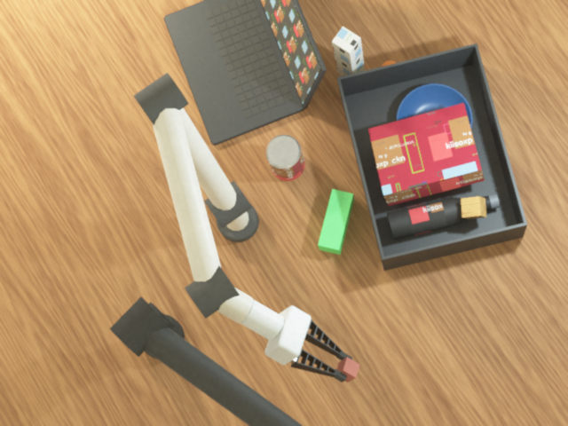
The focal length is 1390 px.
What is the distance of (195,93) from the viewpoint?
304.4cm

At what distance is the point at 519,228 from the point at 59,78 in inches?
42.16

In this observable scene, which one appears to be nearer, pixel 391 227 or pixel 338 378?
pixel 338 378

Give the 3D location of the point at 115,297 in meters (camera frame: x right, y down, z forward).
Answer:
(-0.359, 0.181, 2.969)

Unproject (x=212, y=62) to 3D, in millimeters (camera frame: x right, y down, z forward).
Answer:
(-157, -331, 3057)

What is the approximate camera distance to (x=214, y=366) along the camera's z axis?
2.382 m

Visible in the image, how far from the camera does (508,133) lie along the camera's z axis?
2968 millimetres

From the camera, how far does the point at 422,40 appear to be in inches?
119.46

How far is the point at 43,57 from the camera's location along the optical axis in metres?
3.112

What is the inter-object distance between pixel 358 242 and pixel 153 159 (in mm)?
486

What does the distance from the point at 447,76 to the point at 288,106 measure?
13.76 inches

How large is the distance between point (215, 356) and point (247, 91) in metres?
0.581

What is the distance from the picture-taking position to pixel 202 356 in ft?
7.825

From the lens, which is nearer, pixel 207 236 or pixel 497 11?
pixel 207 236

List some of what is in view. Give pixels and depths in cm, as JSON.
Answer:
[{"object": "bottle", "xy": [430, 216], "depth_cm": 287.9}, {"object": "cube", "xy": [473, 208], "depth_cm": 284.4}]

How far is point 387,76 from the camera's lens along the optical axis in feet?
9.699

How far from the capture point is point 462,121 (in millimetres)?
2859
